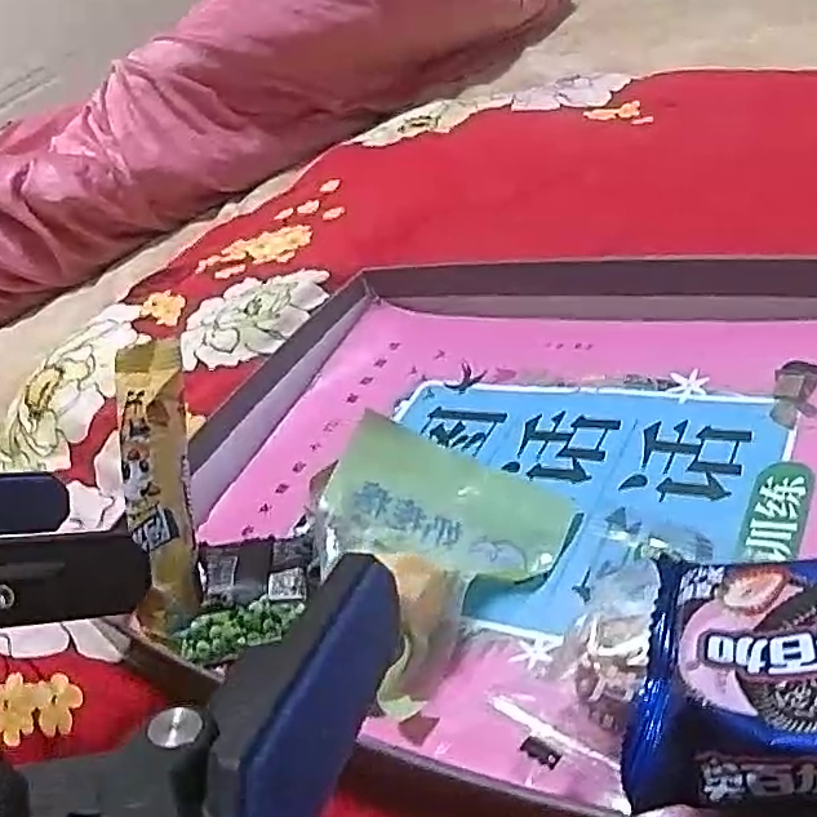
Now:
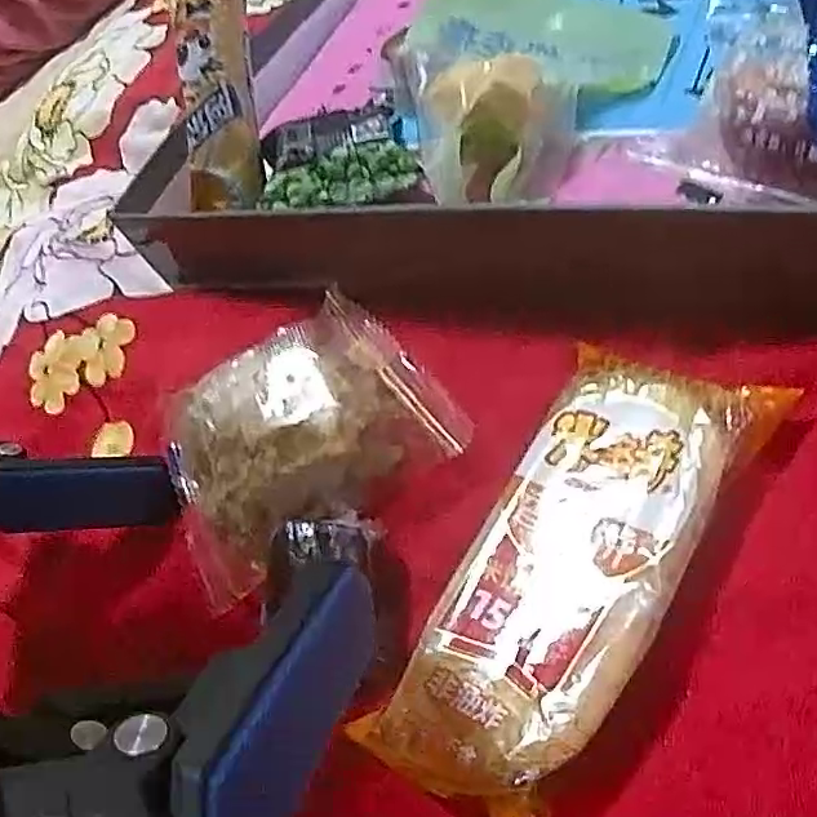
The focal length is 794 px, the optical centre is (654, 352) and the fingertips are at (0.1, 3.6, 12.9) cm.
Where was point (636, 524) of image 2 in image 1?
out of view
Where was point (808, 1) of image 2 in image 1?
[666, 566]
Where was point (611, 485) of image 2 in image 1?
out of view
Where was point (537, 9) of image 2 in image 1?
[449, 476]
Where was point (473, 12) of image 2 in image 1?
[386, 475]
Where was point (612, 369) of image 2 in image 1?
out of view
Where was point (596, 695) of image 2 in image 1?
out of view
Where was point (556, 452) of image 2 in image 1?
out of view
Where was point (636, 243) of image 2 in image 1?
[476, 797]
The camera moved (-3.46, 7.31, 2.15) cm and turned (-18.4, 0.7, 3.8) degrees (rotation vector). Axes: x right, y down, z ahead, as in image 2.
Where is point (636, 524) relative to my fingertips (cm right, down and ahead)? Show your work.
In image 1: out of view, so can't triangulate
Depth ≈ 13.6 cm
Right of the camera = (x - centre x) * depth / focal length = (636 - 654) * 13.6 / 794 = -0.3 cm
Down from the camera = (y - centre y) * depth / focal length = (524 - 352) * 13.6 / 794 = 2.9 cm
From the fingertips = (right, down, depth) - fingertips = (-0.3, 2.9, 13.6) - (0.1, 3.6, 12.9) = (-0.4, -0.7, 0.7) cm
Between the fingers? maybe
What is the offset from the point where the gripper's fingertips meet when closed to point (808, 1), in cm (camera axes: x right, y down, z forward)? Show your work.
In image 1: (666, 566)
Lens distortion: too large to triangulate
Depth ≈ 17.1 cm
Right of the camera ≈ 3.6 cm
Down from the camera ≈ -8.2 cm
From the fingertips = (right, down, depth) - fingertips = (3.6, -8.2, 17.1) - (0.1, 3.6, 12.9) = (3.5, -11.8, 4.2) cm
Between the fingers? no
